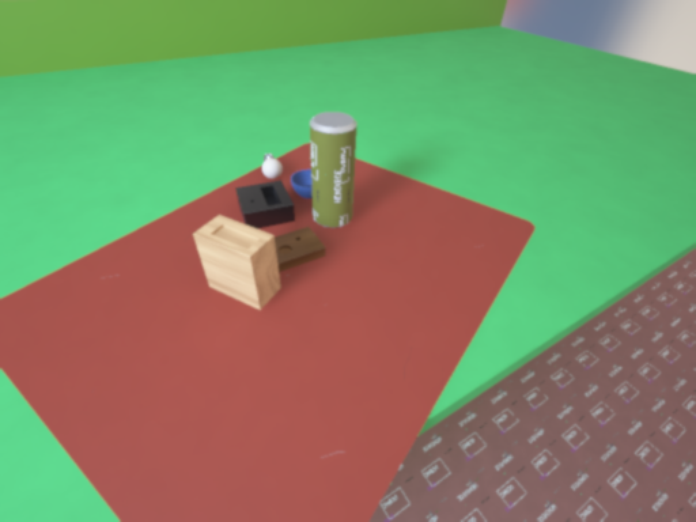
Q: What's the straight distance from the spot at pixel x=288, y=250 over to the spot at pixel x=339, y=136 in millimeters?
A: 140
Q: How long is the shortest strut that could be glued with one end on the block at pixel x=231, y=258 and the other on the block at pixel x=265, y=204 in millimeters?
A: 67
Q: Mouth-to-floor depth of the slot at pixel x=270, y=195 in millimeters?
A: 14
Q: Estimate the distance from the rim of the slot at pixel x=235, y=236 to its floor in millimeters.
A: 4
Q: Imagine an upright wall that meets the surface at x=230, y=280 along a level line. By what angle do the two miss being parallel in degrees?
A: 0
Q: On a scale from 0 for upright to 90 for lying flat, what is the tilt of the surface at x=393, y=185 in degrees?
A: 90
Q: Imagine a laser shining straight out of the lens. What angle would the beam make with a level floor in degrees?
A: 42
